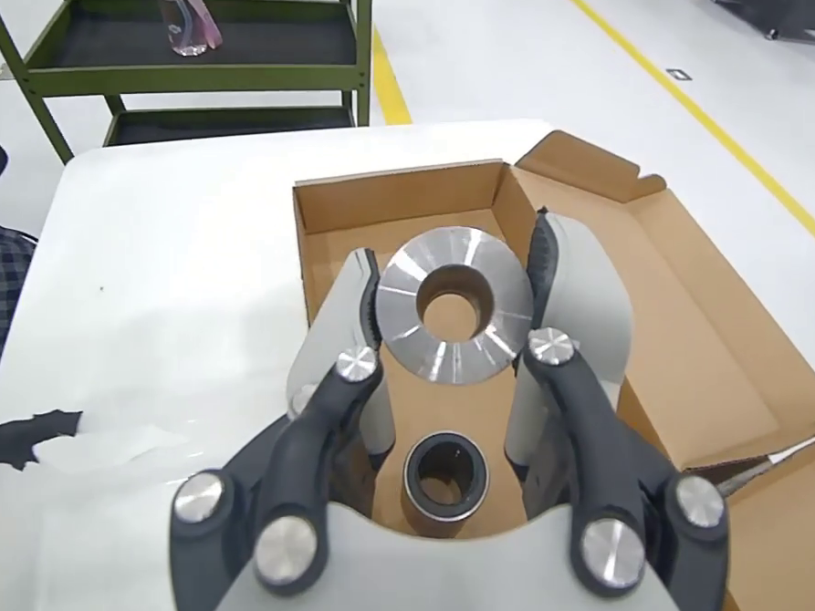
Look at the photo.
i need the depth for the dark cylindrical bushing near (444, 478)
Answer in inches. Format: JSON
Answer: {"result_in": 11.8}
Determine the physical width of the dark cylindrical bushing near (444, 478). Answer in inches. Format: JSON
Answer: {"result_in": 1.9}
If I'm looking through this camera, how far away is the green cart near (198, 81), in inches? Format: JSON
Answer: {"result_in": 33.0}
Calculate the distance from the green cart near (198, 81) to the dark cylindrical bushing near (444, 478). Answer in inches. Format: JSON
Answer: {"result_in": 35.2}
